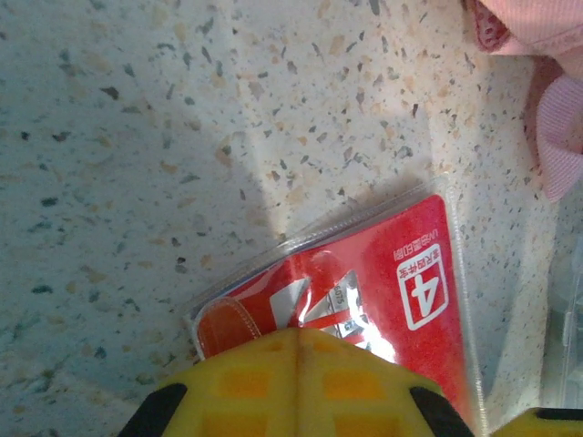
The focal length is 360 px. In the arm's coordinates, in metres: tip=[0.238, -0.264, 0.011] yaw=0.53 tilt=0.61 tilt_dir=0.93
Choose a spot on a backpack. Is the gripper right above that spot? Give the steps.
Backpack: at (551, 119)
Going straight down, the gripper lands at: (293, 345)
Gap right in the picture ≈ 0.110 m
Gap up in the picture ≈ 0.059 m
Picture right, in the arm's axes = (cos(yaw), sin(yaw)) = (cos(0.53), sin(0.53)) = (0.863, 0.506)
Picture up, in the arm's axes = (-sin(yaw), cos(yaw)) = (-0.506, 0.863)
Move = gap right * picture right + gap up * picture up = 0.110 * (0.863, 0.506) + 0.059 * (-0.506, 0.863) = (0.065, 0.107) m
Target = tip + move = (0.238, -0.264) + (0.065, 0.107) = (0.303, -0.157) m
Length of the move = sqrt(0.065^2 + 0.107^2) = 0.125 m
Lined up (within 0.02 m)? 0.125 >= 0.02, so no
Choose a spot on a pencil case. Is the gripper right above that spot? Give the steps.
Pencil case: at (373, 283)
Going straight down, the gripper lands at: (293, 345)
Gap right in the picture ≈ 0.023 m
Gap up in the picture ≈ 0.014 m
Picture right, in the arm's axes = (cos(yaw), sin(yaw)) = (cos(0.53), sin(0.53)) = (0.863, 0.506)
Picture up, in the arm's axes = (-sin(yaw), cos(yaw)) = (-0.506, 0.863)
Move = gap right * picture right + gap up * picture up = 0.023 * (0.863, 0.506) + 0.014 * (-0.506, 0.863) = (0.013, 0.024) m
Target = tip + move = (0.238, -0.264) + (0.013, 0.024) = (0.251, -0.240) m
Length of the move = sqrt(0.013^2 + 0.024^2) = 0.027 m
Lined up (within 0.02 m)? 0.027 >= 0.02, so no
